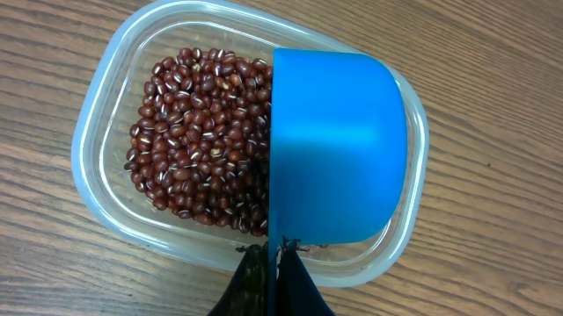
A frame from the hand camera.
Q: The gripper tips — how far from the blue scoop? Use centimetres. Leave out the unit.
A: 4.8
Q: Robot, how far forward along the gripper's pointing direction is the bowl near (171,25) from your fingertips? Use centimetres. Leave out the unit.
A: 6.9
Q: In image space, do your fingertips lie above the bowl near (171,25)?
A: no
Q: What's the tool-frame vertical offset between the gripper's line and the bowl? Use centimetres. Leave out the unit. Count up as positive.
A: 7.2
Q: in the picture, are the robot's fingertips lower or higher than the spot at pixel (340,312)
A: higher
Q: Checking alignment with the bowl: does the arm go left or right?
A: left
